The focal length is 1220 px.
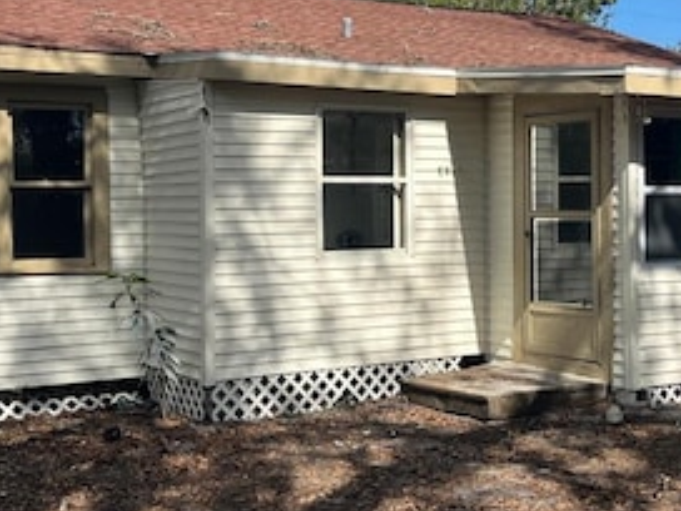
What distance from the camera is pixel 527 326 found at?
1028 centimetres

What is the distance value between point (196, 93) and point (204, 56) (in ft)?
1.09

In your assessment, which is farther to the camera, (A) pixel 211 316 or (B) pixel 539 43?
(B) pixel 539 43

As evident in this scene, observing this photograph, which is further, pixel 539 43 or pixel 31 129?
pixel 539 43

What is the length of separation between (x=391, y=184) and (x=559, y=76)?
5.40 ft

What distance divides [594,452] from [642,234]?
219cm

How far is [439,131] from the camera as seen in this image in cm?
1020

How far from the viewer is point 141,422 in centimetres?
929

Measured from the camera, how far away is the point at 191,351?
9229 mm

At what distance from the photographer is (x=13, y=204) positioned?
936 cm

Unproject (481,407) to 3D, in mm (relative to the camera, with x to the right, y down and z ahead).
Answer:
(1062, 1129, 9181)

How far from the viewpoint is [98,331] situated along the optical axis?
963 centimetres

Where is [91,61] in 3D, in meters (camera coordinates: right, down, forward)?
(-1.86, -1.46, 9.21)

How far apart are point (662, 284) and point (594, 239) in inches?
25.8

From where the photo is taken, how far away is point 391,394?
10079 mm

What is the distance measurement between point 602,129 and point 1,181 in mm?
4642

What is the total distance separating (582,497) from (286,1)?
25.4 ft

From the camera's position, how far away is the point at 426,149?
33.2ft

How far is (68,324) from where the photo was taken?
9.48 m

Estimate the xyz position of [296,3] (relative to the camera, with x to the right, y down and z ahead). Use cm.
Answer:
(-47, -272, 1316)
